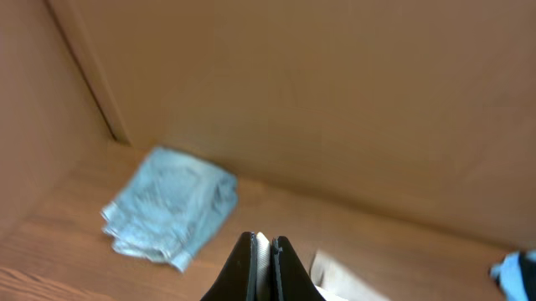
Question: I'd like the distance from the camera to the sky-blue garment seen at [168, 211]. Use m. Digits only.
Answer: 0.633

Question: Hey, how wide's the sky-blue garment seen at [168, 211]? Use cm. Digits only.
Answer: 27.8

